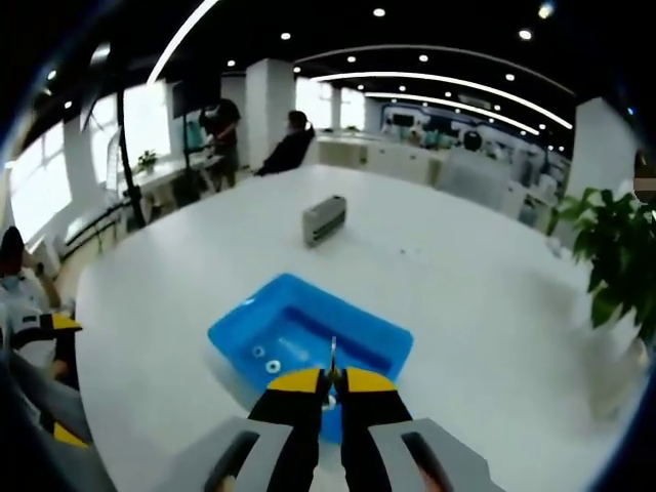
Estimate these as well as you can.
From where the camera stands, is the spot at (318, 384) or the container at (306, 333) closer?
Answer: the spot at (318, 384)
Is the distance from the camera to the spot at (426, 139) greater than the distance to the spot at (421, 166)? (yes/no)
Answer: yes
quick q: the spot at (511, 207) farther from cam than the spot at (363, 115)? (yes/no)
Answer: no
